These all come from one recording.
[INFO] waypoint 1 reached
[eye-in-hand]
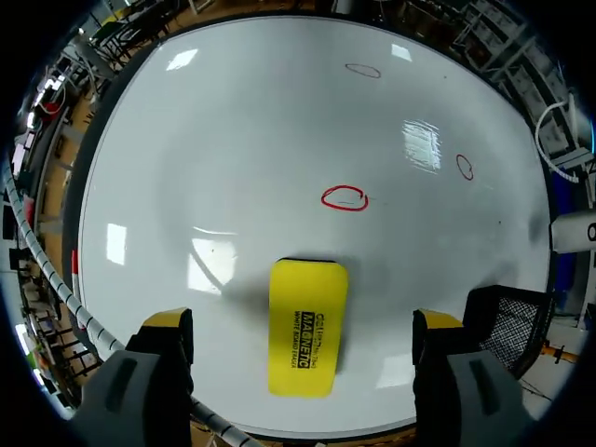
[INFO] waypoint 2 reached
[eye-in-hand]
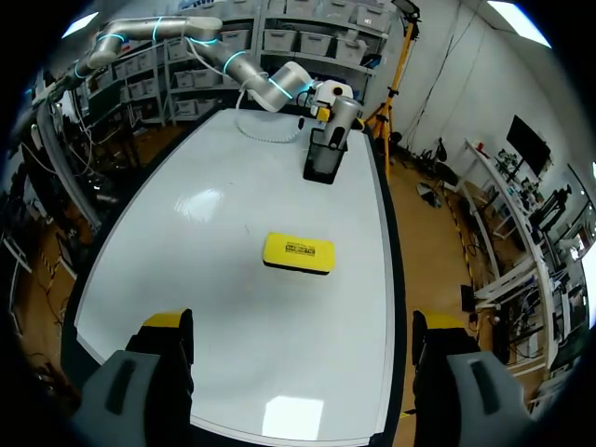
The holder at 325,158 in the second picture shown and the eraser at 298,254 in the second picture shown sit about 212 mm from each other.
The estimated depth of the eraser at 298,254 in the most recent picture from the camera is 297 mm.
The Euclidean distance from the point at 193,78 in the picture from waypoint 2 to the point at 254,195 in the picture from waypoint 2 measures 2231 mm.
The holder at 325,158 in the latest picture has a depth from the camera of 388 mm.
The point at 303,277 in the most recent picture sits 302 mm from the camera.
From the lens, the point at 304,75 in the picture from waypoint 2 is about 384 mm away.
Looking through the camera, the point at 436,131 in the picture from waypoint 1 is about 158 mm away.
